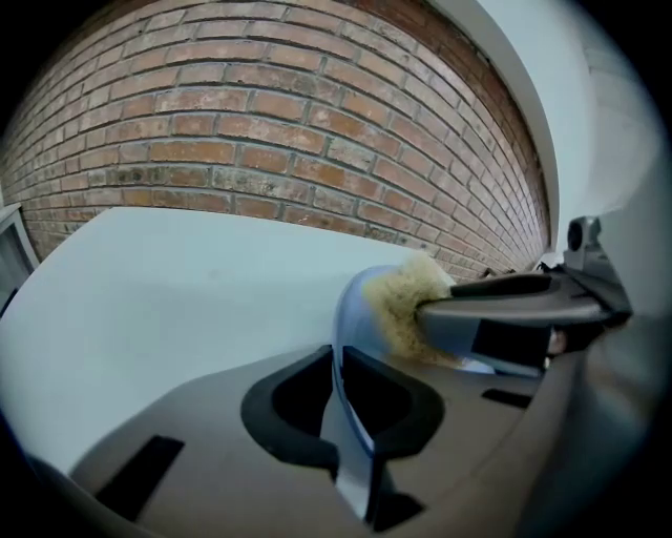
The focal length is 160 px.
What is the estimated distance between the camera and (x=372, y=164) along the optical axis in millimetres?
346

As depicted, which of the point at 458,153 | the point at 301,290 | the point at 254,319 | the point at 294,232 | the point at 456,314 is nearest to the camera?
the point at 456,314

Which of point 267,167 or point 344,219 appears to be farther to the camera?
point 344,219

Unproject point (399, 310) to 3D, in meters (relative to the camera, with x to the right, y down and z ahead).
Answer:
(0.047, 0.030, 0.109)

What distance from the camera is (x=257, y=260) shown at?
19.4 centimetres

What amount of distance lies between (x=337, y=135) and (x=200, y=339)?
0.420 meters

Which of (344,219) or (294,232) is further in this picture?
(344,219)

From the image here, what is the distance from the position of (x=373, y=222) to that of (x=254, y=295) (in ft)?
1.291

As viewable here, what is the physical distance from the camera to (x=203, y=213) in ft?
0.754

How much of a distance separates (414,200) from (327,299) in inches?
16.84

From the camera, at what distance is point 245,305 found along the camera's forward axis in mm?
141

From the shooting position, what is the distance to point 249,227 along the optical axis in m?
0.244

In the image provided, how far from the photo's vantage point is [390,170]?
14.30 inches

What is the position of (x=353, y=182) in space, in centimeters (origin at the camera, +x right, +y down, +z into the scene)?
(4.5, -21.8, 36.7)

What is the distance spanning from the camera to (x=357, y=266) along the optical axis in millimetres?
261

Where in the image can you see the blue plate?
[351, 315]

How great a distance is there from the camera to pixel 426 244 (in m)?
0.557

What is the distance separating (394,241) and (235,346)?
516mm
